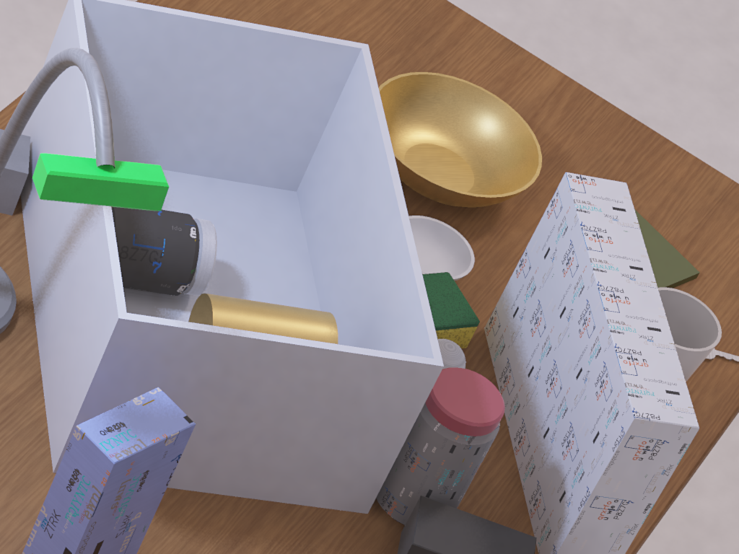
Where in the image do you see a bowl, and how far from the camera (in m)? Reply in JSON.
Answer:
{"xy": [457, 140], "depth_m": 3.072}

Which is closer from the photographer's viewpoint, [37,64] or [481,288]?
[481,288]

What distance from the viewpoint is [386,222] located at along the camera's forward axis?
8.936 ft

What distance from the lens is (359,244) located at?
109.30 inches

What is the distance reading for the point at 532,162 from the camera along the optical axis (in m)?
3.031

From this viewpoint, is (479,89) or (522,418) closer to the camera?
(522,418)

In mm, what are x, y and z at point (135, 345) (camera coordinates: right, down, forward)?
(-174, 51, 2514)

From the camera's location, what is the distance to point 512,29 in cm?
439.5

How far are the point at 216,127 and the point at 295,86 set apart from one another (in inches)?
3.08

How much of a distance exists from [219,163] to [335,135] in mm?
109

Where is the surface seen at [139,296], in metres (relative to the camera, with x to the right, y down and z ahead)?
(-0.188, 0.016, 2.773)

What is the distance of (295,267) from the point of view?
2.869m

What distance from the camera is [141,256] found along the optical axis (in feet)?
8.956

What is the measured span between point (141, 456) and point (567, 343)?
45.5 cm

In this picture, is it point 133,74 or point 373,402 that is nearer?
point 373,402

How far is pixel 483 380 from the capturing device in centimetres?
265.4

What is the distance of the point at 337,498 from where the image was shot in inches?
105.01

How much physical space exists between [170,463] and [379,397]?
0.202 metres
